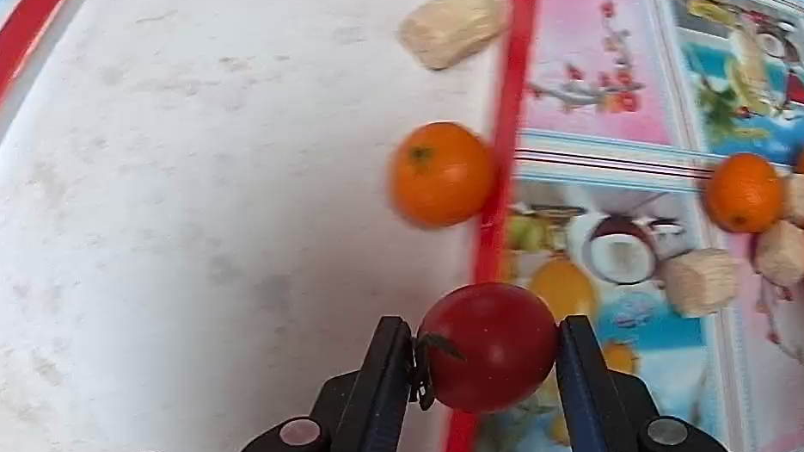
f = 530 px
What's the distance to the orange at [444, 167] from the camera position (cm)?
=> 16.9 cm
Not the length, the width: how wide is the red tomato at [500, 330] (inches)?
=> 1.1 in
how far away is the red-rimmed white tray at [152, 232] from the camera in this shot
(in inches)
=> 6.1 in
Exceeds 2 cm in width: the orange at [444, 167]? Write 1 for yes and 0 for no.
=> 1
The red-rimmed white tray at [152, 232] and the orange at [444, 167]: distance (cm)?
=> 10.4 cm
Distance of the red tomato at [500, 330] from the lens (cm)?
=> 10.7 cm
